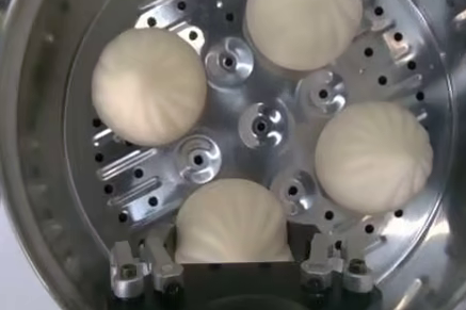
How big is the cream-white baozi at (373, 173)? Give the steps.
Physical size ≈ 7.3 cm
Endpoints: (373, 102), (373, 213)
Size in the image = 213 − 102 = 111 px
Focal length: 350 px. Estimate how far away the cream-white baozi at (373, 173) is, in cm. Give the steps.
Depth = focal length × physical size ÷ size in the image = 350 × 7.3 ÷ 111 = 23.0 cm
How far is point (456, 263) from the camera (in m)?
0.205
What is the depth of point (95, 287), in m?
0.216
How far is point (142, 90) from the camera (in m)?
0.207
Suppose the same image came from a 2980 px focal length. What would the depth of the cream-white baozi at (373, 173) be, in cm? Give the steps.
Depth = focal length × physical size ÷ size in the image = 2980 × 7.3 ÷ 111 = 196.0 cm
